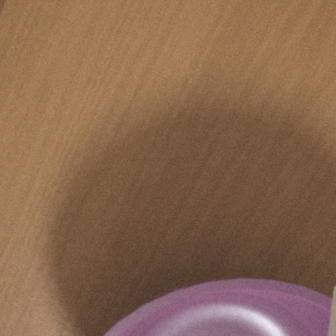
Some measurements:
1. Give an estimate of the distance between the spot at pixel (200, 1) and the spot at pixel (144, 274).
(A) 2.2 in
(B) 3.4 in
(B)
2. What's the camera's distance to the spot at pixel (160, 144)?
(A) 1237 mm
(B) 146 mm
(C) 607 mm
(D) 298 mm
(B)
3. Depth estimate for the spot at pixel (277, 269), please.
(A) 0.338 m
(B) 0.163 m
(B)
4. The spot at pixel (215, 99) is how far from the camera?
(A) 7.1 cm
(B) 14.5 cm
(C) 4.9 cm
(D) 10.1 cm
(B)
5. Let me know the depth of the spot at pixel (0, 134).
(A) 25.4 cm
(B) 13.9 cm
(B)
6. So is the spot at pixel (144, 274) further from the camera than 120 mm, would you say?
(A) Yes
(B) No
(A)
